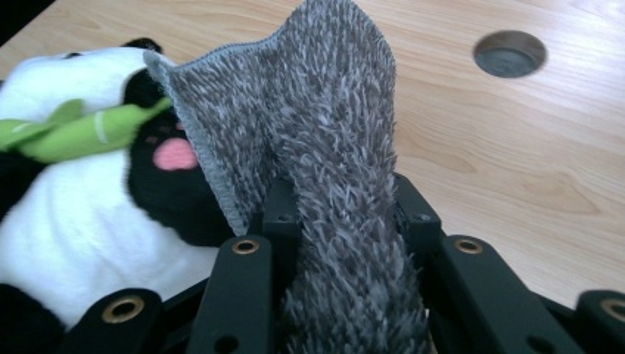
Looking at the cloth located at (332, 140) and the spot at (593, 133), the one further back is the spot at (593, 133).
